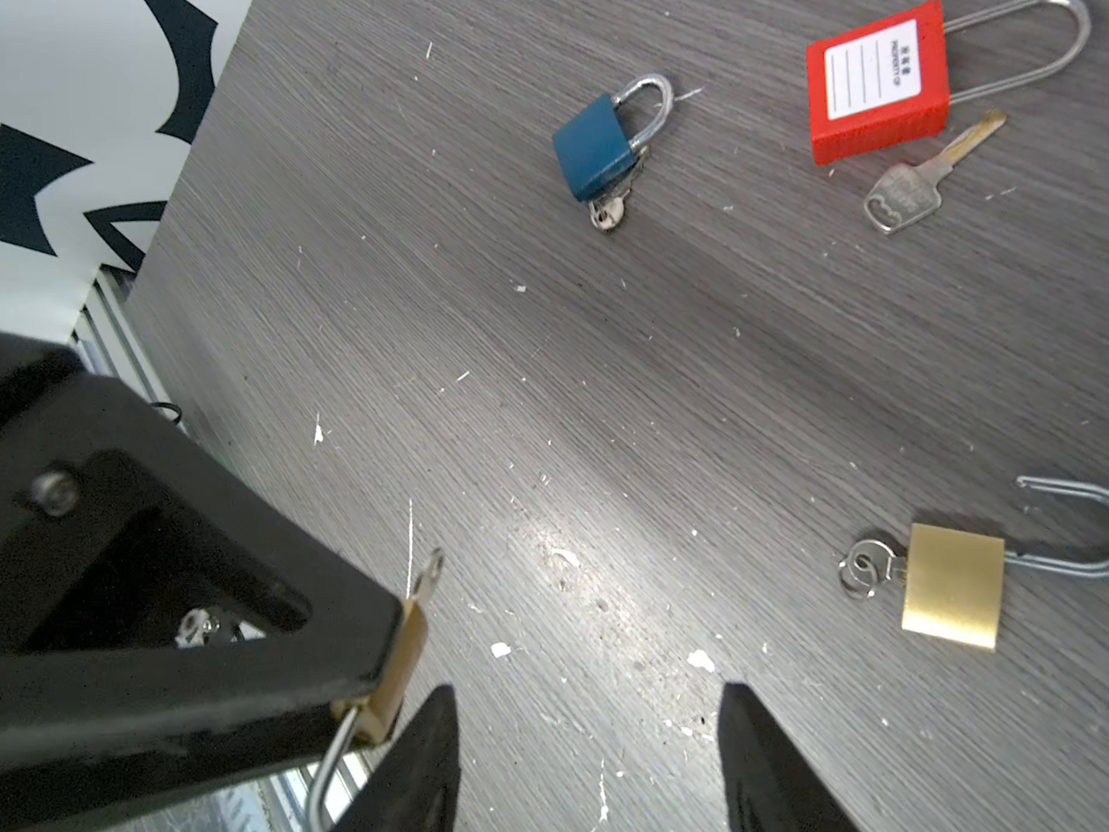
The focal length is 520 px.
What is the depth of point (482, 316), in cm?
29.6
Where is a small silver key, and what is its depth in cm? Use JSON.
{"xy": [901, 200], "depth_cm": 20.0}
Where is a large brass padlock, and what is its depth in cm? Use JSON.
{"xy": [953, 565], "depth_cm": 17.6}
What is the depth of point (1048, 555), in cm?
17.2
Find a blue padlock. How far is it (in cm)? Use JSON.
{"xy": [597, 151], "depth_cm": 25.4}
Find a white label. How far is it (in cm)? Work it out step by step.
Pixel: (870, 64)
Edges: (862, 37), (882, 104)
Size in the image = √((882 - 862)² + (104 - 37)²) = 70 px
Physical size ≈ 2.7 cm
Distance = focal length × physical size / size in the image = 520 × 2.7 / 70 = 20.1 cm
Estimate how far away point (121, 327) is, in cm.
50.5
